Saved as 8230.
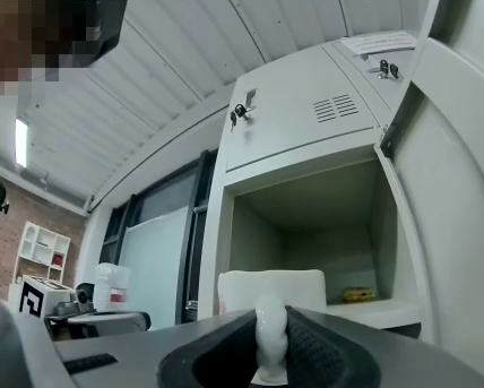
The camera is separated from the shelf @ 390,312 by 121 mm.
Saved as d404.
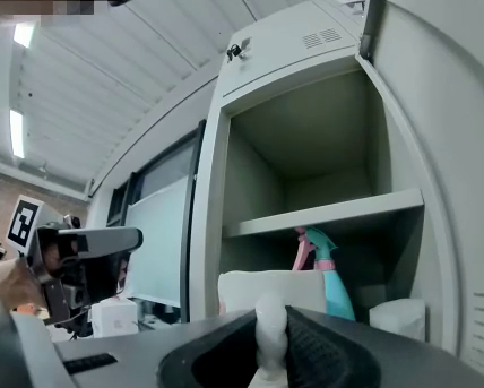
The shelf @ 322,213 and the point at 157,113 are 2343 mm apart.
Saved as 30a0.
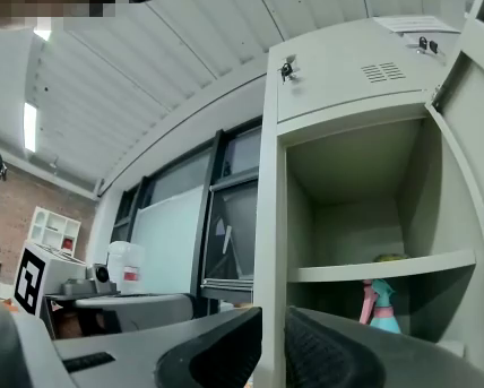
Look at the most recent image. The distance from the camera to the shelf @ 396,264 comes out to 144 mm.
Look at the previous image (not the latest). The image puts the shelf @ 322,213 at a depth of 191 mm.
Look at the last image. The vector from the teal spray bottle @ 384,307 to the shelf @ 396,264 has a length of 78 mm.
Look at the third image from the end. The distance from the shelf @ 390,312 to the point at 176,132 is 2164 mm.
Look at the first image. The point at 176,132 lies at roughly 1898 mm from the camera.
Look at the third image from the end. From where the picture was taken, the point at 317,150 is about 229 mm away.
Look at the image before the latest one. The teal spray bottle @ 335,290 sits 175 mm from the camera.
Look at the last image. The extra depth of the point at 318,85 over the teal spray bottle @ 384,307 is 129 mm.
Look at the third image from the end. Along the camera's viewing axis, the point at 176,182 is 2309 mm out.
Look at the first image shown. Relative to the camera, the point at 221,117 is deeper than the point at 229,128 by 1184 mm.
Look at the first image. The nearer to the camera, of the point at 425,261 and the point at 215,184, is the point at 425,261.
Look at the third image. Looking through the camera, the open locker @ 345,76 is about 260 mm away.
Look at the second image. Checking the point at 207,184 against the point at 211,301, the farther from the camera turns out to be the point at 207,184.
